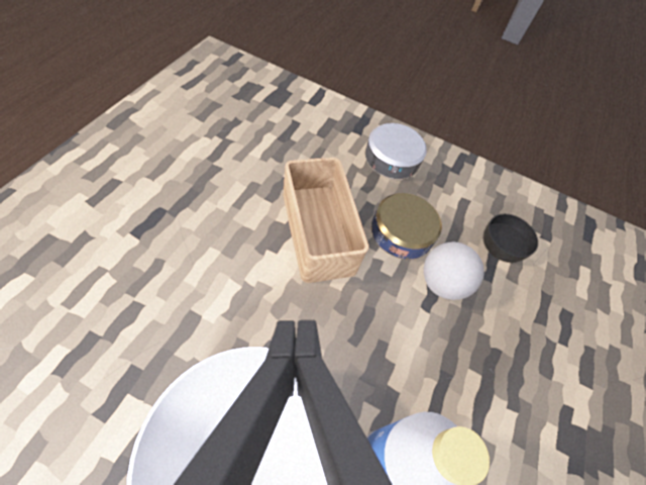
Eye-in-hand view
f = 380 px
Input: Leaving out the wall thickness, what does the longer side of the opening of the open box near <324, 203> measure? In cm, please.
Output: 13.3
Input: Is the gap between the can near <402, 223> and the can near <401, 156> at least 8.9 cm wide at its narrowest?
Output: no
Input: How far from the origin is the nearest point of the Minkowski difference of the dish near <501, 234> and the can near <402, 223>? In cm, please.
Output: 6.7
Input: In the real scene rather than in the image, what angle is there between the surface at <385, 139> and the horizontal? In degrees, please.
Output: 0
